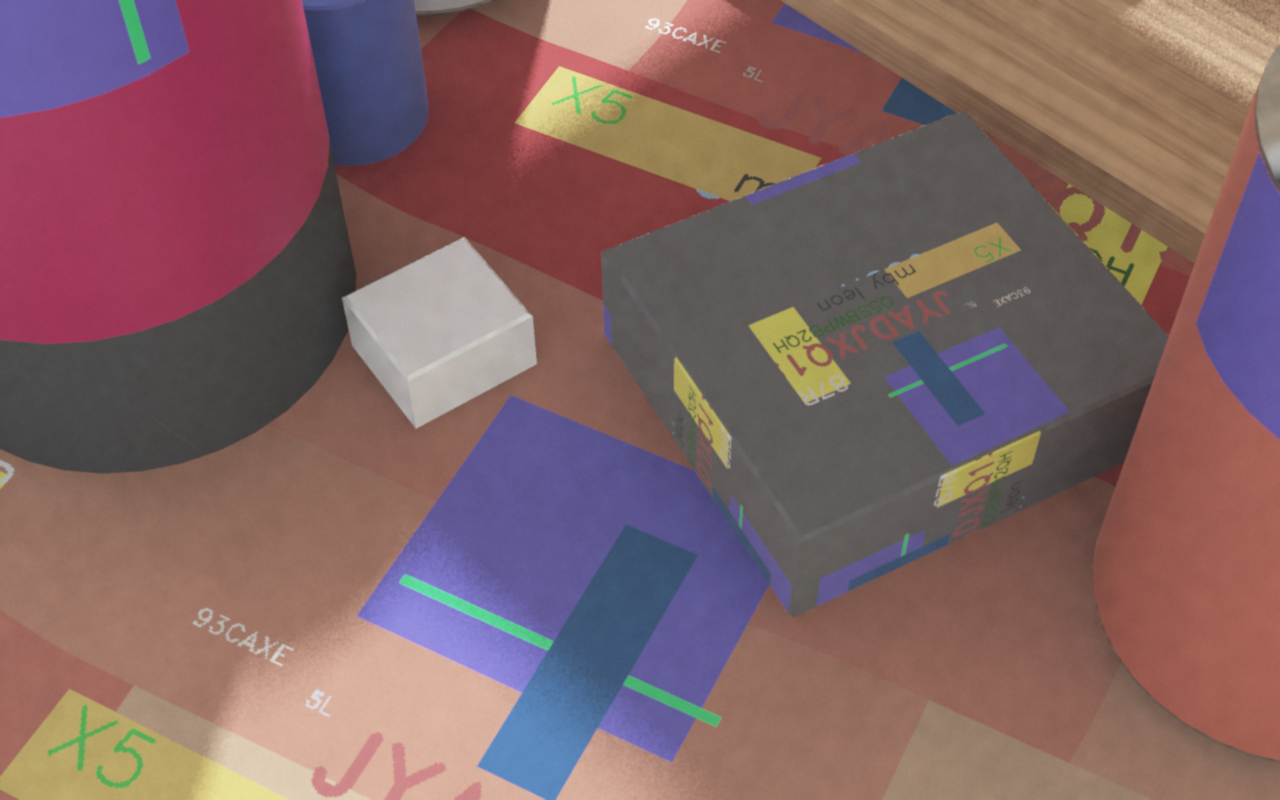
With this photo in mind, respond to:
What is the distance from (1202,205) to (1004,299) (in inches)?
2.59

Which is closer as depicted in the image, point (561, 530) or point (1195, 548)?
point (1195, 548)

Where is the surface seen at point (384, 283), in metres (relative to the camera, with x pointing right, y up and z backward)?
(-0.050, 0.023, -0.356)

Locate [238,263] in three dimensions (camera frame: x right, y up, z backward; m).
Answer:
(-0.072, 0.024, -0.321)

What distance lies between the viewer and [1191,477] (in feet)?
0.90

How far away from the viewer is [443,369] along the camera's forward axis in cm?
34.6

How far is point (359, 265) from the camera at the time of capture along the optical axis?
15.00 inches

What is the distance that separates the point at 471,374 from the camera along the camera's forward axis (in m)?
0.35

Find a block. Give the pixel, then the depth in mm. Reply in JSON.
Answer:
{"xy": [440, 331], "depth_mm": 349}

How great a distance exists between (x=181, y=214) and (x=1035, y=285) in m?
0.16

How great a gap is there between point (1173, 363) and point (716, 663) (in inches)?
3.86

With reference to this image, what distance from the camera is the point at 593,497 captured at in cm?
34.5

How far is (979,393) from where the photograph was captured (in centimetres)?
32.6

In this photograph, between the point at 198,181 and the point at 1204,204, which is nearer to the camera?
the point at 198,181

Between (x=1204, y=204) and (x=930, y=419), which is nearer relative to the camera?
(x=930, y=419)

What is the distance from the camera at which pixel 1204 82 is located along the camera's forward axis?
39.9 cm

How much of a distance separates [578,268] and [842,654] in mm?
105

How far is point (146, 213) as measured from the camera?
0.981ft
